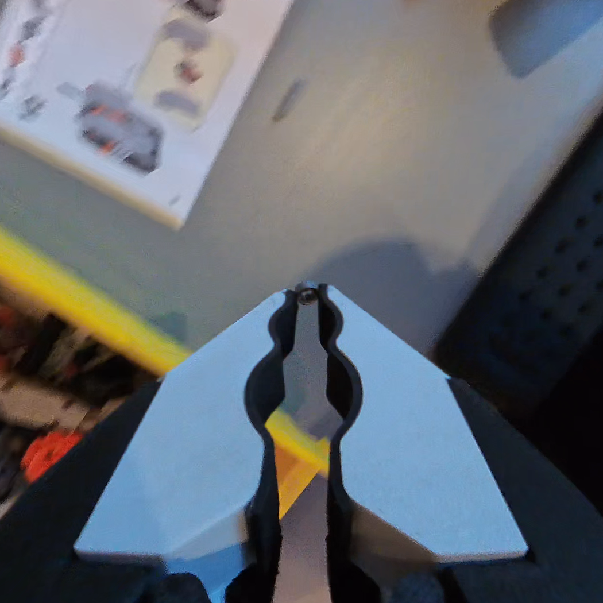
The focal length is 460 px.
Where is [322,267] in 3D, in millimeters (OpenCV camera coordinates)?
(15, -22, 317)

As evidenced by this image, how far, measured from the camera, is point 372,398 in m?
0.089

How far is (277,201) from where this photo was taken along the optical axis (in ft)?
0.996

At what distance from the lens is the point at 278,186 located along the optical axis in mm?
302

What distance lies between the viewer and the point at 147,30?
27.0cm

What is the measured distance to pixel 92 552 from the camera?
0.063 m

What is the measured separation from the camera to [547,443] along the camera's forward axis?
0.356 meters

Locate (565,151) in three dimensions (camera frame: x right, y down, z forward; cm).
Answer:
(19.1, -10.6, 33.8)

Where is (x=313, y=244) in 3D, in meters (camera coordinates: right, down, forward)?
(0.008, -0.037, 0.313)

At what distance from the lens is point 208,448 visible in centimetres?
7.9

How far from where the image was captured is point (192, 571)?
0.063 meters

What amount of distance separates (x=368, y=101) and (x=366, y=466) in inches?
10.97

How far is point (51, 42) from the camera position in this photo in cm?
26.4
